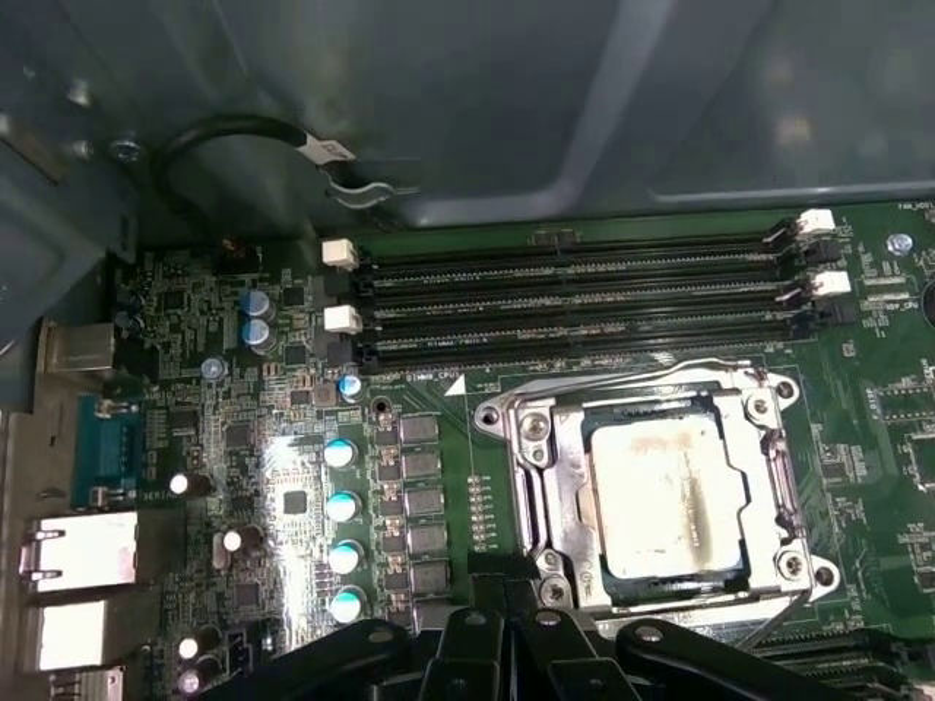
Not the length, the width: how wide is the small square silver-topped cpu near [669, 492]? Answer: Close to 0.044 metres.
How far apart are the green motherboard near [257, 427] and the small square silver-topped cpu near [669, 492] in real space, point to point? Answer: Roughly 0.124 metres.
